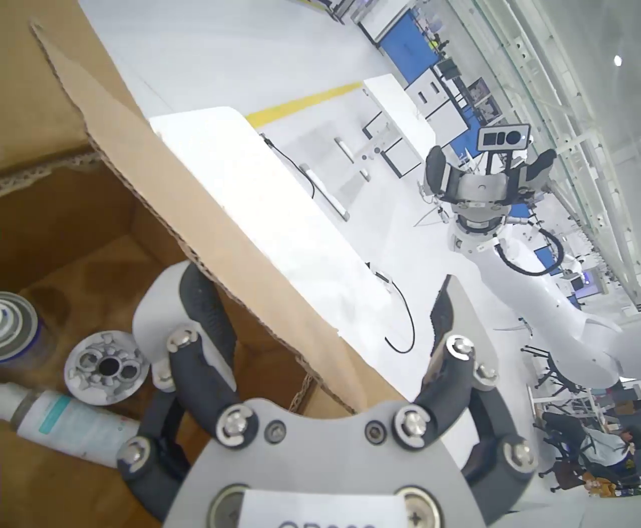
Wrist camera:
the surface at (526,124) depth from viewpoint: 303 mm
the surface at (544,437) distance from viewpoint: 2863 mm
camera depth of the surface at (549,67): 4002 mm
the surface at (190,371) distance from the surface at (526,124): 446 mm
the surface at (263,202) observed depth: 454 mm
